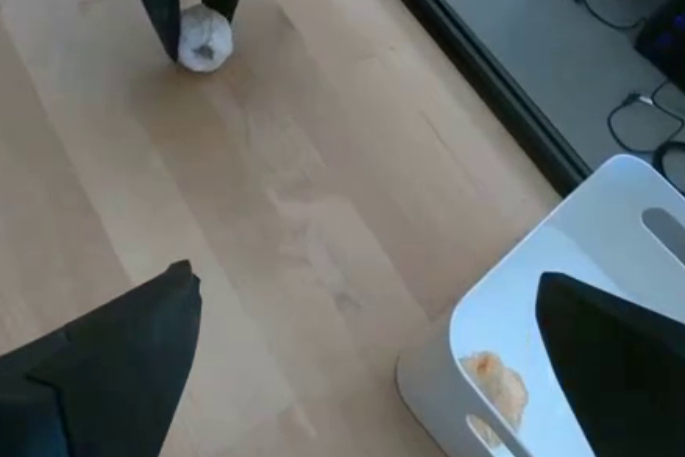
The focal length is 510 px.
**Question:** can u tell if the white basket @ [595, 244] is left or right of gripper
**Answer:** Right, I think.

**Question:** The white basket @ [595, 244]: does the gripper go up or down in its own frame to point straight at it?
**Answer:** You'd move down.

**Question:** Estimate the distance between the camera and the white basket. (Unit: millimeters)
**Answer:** That's 346 mm.

